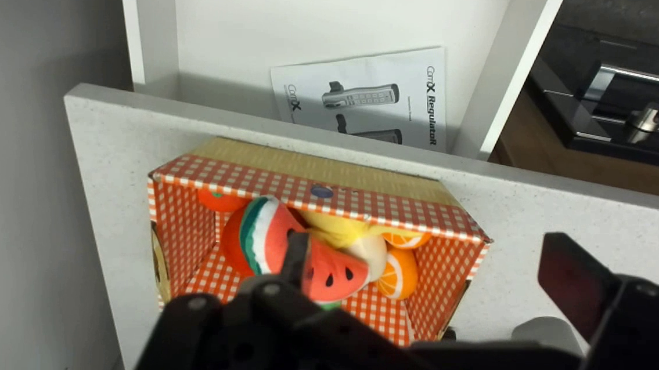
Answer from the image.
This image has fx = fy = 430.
Operator: I'm trying to figure out if the point at 101,63 or the point at 408,210 is closer to the camera. Which?
Robot: the point at 408,210
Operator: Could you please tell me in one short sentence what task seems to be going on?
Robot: The gripper seems to be reaching into a lined box to pick up or place one of the items inside.
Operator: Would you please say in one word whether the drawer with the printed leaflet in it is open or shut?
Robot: Open
Operator: Could you figure out which of the toy at 345,267 and the white counter at 578,226 is farther away?
Robot: the white counter
Operator: What's the z-distance of the point at 465,228 from the camera? Answer in centimetres.
Robot: 31.9 cm
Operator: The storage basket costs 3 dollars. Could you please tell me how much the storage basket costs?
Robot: 3 dollars
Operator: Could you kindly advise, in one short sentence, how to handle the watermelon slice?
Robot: Grip it gently around its sides and lift it slowly so that the things around it aren't disturbed.
